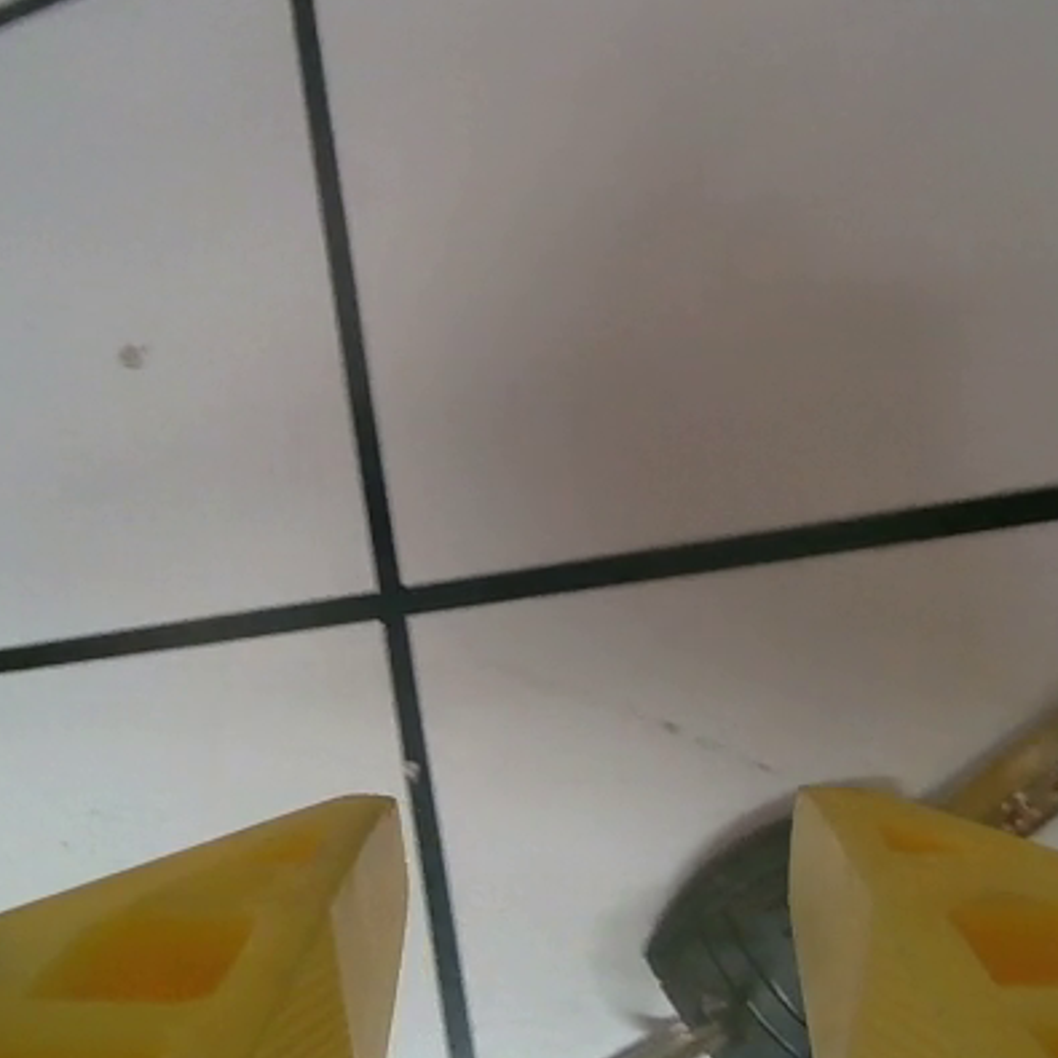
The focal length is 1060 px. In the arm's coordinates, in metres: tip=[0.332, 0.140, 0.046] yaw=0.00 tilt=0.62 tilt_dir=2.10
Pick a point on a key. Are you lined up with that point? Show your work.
Key: pixel (729, 960)
Going straight down, the gripper lands at: (697, 757)
Offset right in the image ~ 0.003 m
Offset up in the image ~ -0.023 m
Image right, in the arm's axes = (cos(yaw), sin(yaw)) = (cos(0.00), sin(0.00)) = (1.000, 0.000)
Image up, in the arm's axes = (-sin(yaw), cos(yaw)) = (0.000, 1.000)
Move = offset right * image right + offset up * image up = 0.003 * (1.000, 0.000) + (-0.023) * (0.000, 1.000) = (0.003, -0.023) m
Goal = tip + move = (0.332, 0.140) + (0.003, -0.023) = (0.335, 0.117) m
Distance to move = sqrt(0.003**2 + (-0.023)**2) = 0.023 m
Lined up (within 0.02 m)? 0.023 >= 0.02, so no
